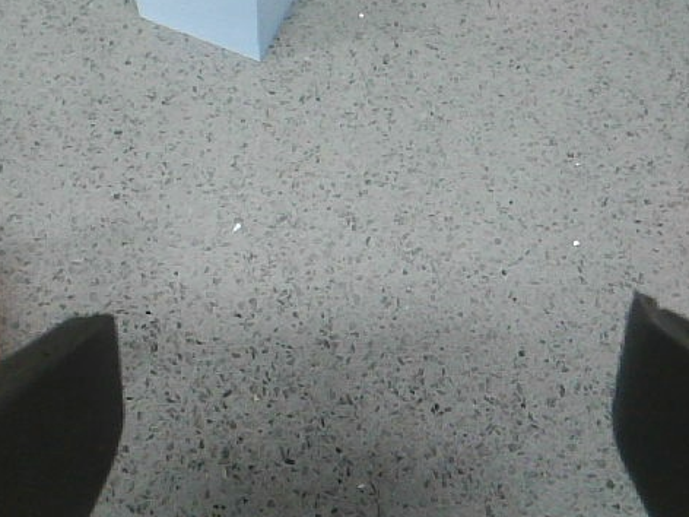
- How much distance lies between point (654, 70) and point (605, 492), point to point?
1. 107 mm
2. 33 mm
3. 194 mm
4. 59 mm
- 3.
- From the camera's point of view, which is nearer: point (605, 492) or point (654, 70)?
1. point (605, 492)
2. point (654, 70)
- 1.
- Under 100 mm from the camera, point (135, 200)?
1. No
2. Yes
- 1.
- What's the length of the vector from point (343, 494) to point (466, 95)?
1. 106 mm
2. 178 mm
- 2.
